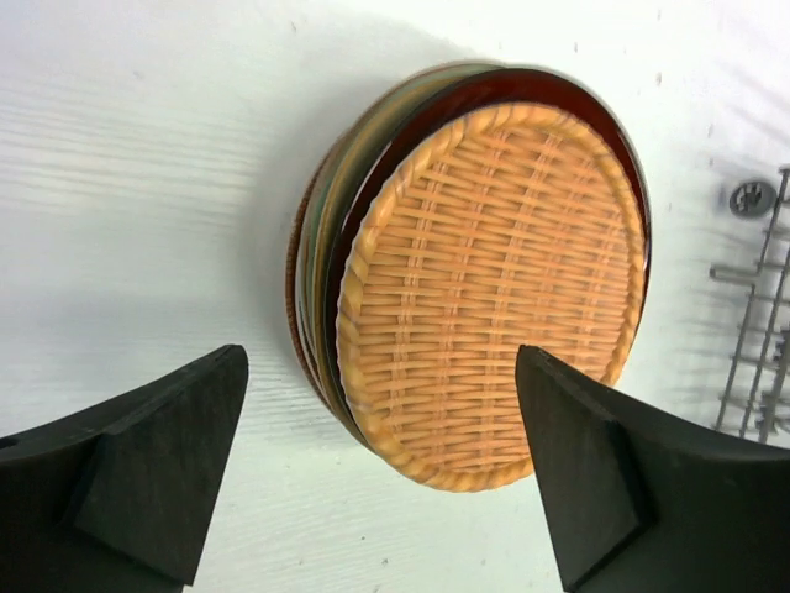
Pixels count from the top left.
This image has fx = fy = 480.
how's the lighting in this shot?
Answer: it's bright, with the pale surface looking washed out in places.
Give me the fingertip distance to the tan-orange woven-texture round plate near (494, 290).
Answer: 0.086 m
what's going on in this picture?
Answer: two dark gripper fingers are pointed at a stack of round plate-like items with a woven-textured one on top, resting on a white surface next to part of a metal rack.
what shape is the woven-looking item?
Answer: round, slightly oval from this angle
